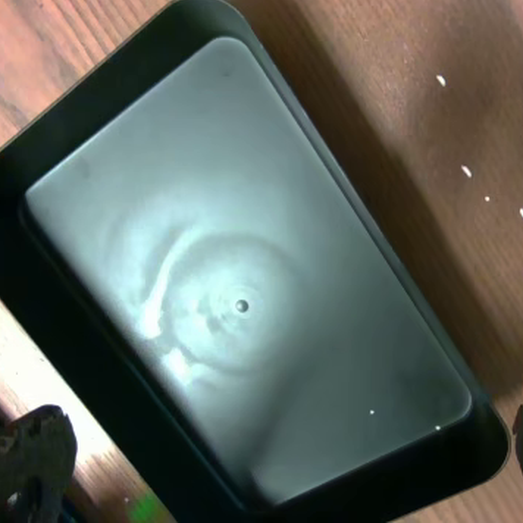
[request] How far must the arm move sideways so the gripper is aligned with the black tray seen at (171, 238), in centimeters?
[reply] 6.7 centimeters to the left
[request] How far must I push the gripper forward so the fingertips line up with the black tray, in centimeters?
[reply] 17.7 centimeters
